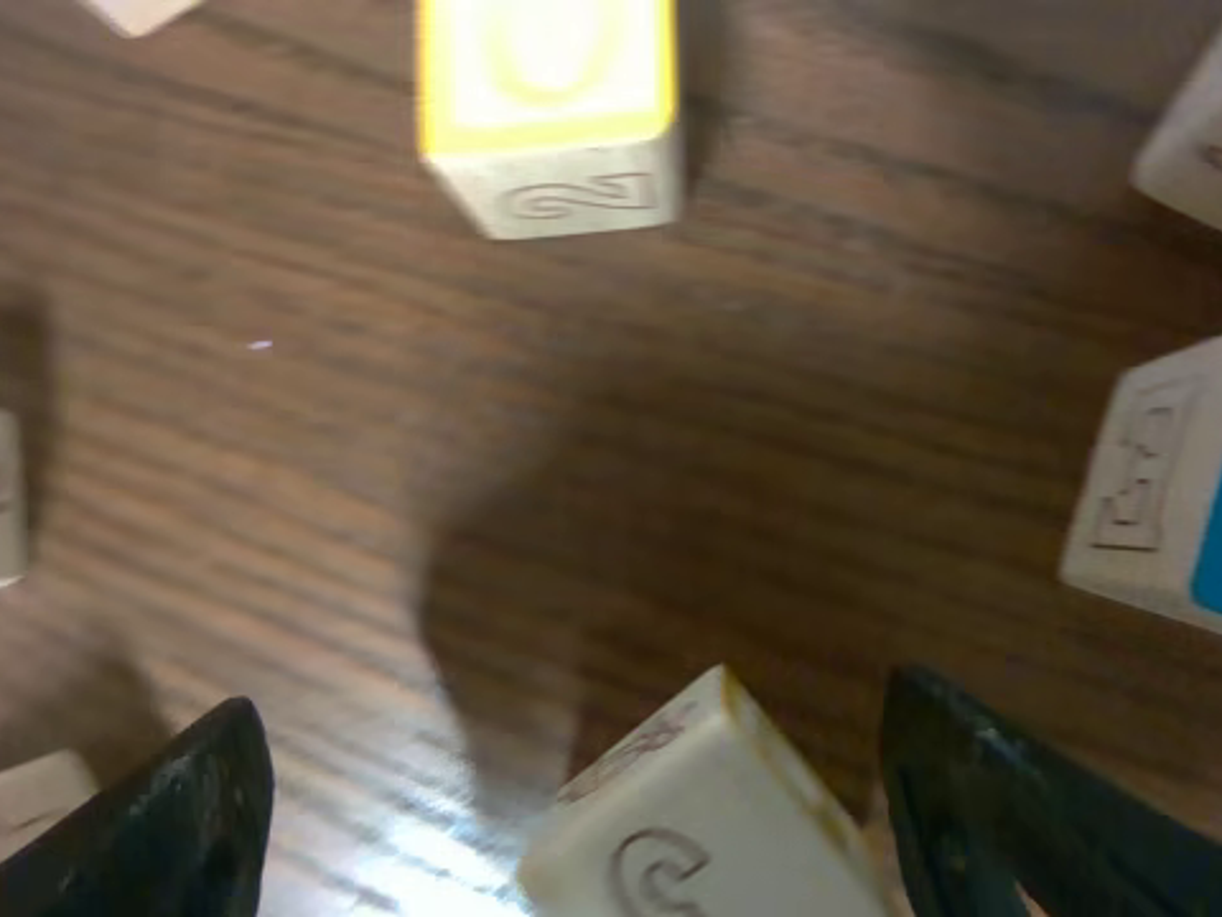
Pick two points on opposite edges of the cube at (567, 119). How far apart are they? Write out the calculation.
Physical size ≈ 3.1 cm
Endpoints: (418, 119), (675, 119)
Apparent size = 675 − 418 = 257 px
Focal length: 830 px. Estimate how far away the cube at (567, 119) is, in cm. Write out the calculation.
Distance = focal length × physical size / apparent size = 830 × 3.1 / 257 = 10.0 cm
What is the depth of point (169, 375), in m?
0.137
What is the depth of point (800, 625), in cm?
11.4
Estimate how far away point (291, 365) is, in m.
0.133
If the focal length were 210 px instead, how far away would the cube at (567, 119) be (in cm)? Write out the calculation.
Distance = focal length × physical size / apparent size = 210 × 3.1 / 257 = 2.5 cm
